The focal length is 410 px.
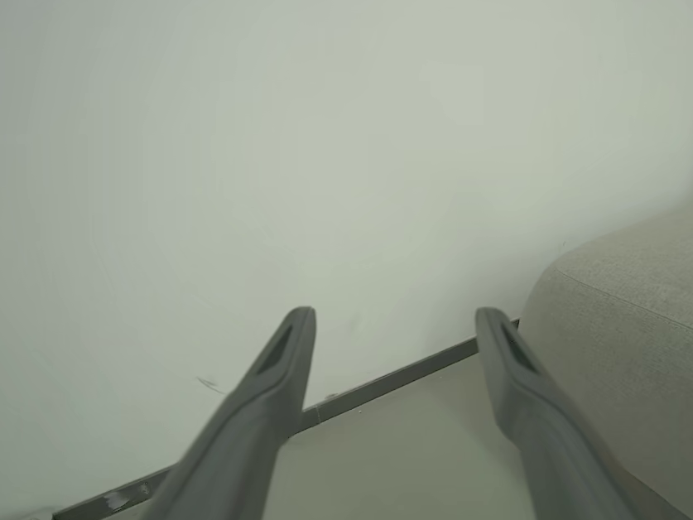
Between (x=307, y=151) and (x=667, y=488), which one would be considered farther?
(x=307, y=151)

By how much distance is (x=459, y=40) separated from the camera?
0.670 m

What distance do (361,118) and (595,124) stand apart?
549 millimetres

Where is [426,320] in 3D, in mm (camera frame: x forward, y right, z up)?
(847, 174, -132)

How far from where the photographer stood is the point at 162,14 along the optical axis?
1.779ft

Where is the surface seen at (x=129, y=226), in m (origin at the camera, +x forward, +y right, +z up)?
(0.601, -0.298, 0.045)

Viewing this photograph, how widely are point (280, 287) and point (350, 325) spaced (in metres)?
0.161

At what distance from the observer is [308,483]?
0.692 m

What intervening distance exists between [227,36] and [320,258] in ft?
1.134

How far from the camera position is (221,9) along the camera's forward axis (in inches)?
22.06

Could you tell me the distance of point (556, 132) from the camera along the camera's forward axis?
0.799 metres

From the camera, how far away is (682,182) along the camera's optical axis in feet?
3.336

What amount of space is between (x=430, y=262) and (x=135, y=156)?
20.47 inches

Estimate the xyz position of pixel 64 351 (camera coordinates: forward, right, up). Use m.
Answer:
(0.614, -0.403, -0.133)

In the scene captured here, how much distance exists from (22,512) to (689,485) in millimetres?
959

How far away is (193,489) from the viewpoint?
0.062 metres

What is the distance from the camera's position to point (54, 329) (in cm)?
60.2

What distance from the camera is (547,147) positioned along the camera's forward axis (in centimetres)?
80.4

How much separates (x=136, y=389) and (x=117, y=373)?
1.62 inches

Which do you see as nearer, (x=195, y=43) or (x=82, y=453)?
(x=195, y=43)

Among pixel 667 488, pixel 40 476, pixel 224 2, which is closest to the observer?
pixel 667 488

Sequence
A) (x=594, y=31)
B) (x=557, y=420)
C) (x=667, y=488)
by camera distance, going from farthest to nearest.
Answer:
(x=594, y=31) → (x=667, y=488) → (x=557, y=420)

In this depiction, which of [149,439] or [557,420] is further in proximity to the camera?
[149,439]
